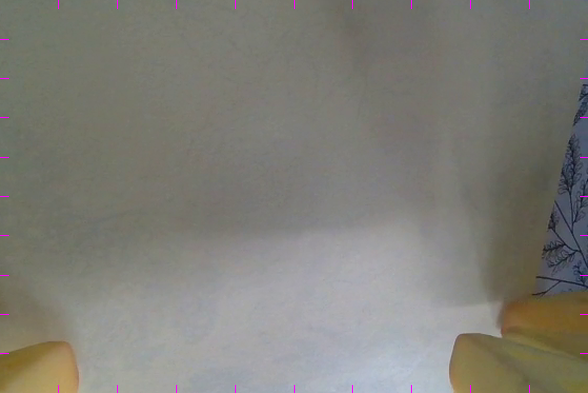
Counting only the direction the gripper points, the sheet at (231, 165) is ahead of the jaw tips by 1.0 inches.
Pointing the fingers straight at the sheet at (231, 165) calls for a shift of 0.3 inches left and 1.5 inches up.
